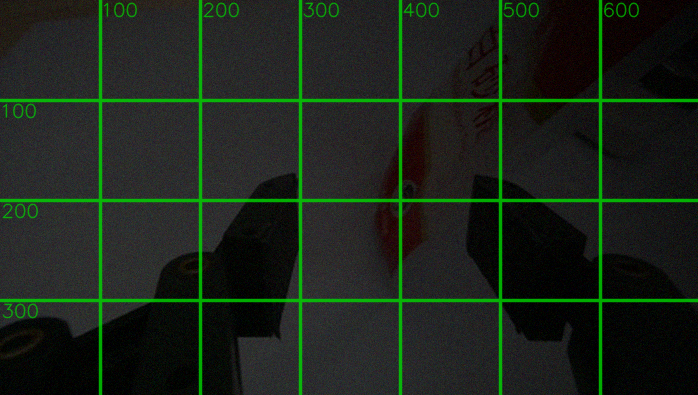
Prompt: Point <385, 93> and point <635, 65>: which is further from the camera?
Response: point <385, 93>

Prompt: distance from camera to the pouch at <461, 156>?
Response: 16.1 cm

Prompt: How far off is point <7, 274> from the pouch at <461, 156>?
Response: 22.1 cm

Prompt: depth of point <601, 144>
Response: 32.3 cm

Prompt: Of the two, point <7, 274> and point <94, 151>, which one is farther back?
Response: point <94, 151>

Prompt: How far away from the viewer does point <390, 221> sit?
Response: 20.1 cm

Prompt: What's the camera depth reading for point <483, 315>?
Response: 21.7 cm

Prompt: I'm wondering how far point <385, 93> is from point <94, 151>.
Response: 21.3 cm

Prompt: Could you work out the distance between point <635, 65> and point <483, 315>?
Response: 16.9 cm

